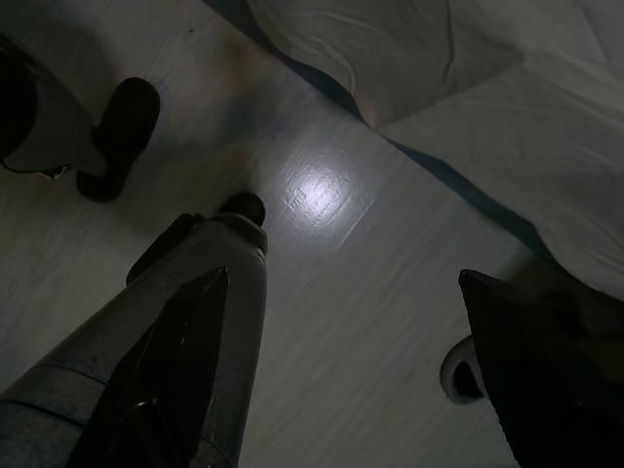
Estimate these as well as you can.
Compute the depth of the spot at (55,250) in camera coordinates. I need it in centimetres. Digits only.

60.1

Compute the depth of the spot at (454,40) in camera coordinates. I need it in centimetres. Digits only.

24.1

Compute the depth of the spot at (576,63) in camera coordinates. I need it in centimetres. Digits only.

21.6

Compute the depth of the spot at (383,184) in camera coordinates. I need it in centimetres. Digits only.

61.5

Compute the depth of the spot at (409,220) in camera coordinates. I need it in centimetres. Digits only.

62.9

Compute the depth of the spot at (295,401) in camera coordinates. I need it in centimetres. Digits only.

68.4

